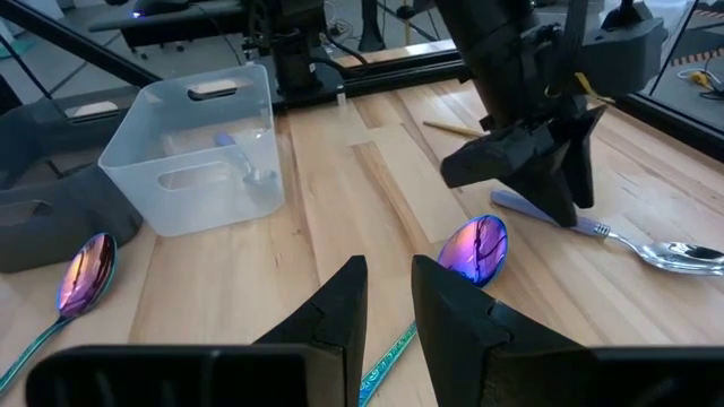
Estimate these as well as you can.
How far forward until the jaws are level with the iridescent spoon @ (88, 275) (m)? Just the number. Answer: 0.146
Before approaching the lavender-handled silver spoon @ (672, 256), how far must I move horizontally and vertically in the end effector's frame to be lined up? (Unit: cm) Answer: right by 21.0 / down by 6.8
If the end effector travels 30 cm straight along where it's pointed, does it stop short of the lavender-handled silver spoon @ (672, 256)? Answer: No.
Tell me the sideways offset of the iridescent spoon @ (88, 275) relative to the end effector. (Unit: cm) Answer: left by 21.9
